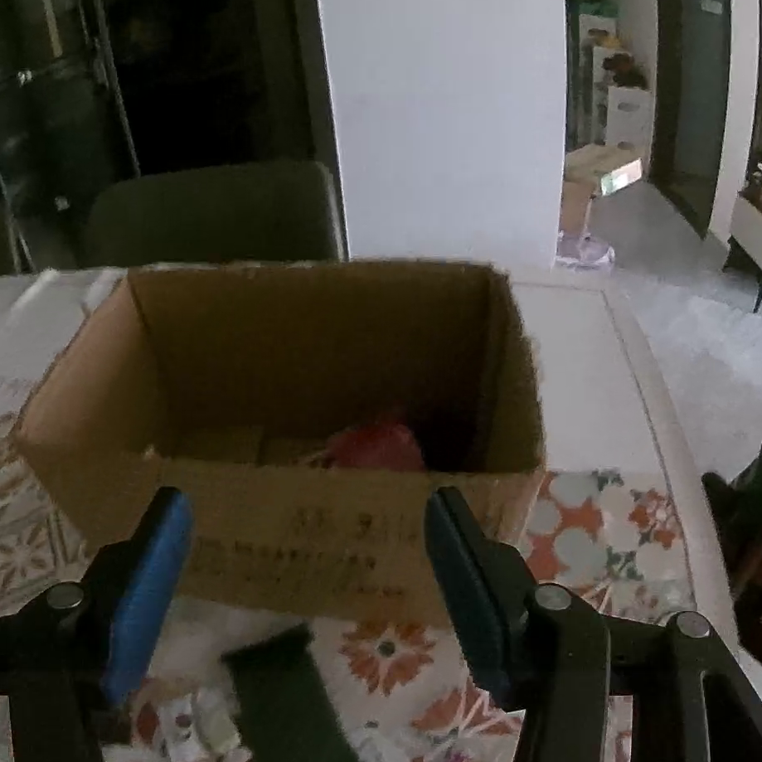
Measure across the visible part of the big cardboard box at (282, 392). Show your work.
Physical size ≈ 19.6 cm
Opposite edges: (269, 607), (290, 266)
Size in the image = sqrt((290 - 269)^2 + (607 - 266)^2) = 342 px
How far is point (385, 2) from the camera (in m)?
0.99
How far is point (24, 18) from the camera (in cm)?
123.9
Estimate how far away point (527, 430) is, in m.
0.19
